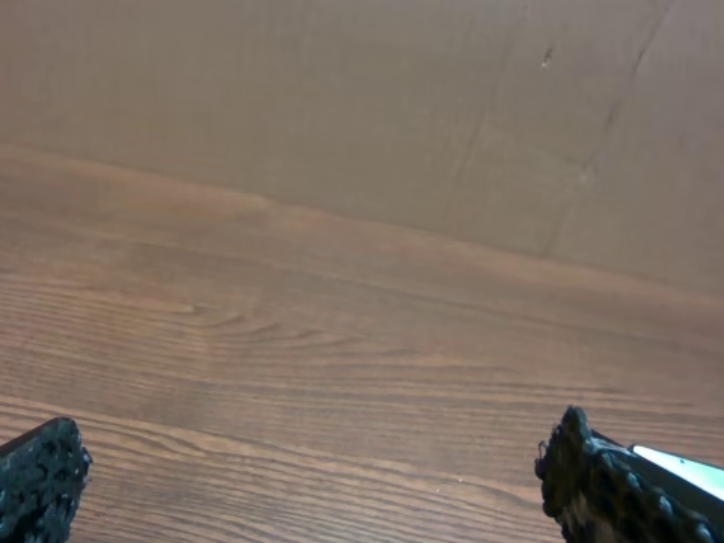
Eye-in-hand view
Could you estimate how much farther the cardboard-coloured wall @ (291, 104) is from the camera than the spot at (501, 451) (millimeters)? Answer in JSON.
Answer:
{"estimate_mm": 226}
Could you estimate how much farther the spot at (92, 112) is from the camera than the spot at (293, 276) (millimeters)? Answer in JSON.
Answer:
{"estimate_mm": 94}
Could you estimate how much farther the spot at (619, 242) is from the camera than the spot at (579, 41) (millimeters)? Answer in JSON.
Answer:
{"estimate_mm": 116}
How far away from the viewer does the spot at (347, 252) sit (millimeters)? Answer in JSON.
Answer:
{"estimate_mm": 537}
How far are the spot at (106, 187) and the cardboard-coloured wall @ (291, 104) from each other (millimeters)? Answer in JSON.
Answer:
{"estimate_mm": 231}
